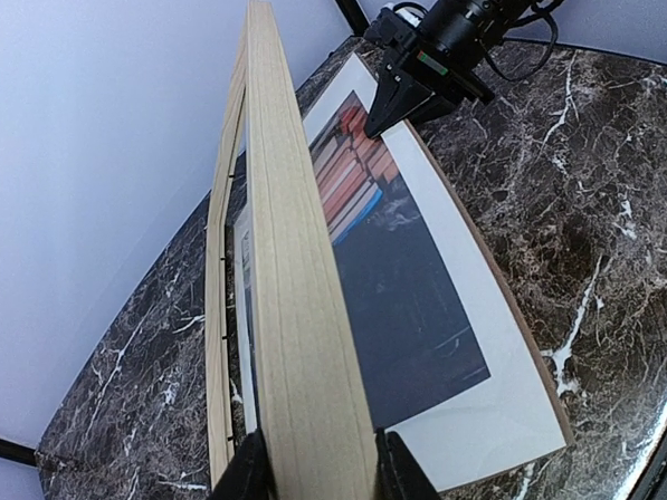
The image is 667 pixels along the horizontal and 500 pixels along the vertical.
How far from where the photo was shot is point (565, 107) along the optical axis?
1.257 ft

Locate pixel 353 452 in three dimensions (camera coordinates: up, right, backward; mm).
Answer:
(-47, 5, -81)

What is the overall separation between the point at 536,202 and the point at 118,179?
1.980 feet

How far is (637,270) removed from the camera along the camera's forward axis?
0.26m

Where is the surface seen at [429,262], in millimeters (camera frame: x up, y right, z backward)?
(-8, 61, -237)

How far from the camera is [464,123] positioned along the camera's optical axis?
0.45 m

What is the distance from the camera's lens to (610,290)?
0.888 feet

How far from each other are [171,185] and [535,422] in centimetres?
64.4

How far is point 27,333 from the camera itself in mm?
516

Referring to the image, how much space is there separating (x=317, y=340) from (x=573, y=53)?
55.6 centimetres

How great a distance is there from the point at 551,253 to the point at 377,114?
202mm

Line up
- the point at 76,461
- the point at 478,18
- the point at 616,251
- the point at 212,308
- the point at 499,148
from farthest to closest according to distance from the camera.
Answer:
the point at 76,461 > the point at 212,308 > the point at 499,148 > the point at 616,251 > the point at 478,18

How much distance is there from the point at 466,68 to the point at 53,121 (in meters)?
0.56

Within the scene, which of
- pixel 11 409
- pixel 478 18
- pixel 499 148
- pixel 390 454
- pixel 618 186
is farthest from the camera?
pixel 11 409

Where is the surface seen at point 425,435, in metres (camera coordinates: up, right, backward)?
(-0.102, 0.051, -0.191)

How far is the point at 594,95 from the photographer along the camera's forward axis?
369 millimetres

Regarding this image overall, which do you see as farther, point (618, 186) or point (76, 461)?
point (76, 461)

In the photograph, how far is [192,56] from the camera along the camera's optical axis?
22.27 inches

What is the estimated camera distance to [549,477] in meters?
0.22

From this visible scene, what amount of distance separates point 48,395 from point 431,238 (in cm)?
76.7

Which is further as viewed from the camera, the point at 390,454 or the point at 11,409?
the point at 11,409

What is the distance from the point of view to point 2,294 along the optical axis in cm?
46.8

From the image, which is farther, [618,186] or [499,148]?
[499,148]
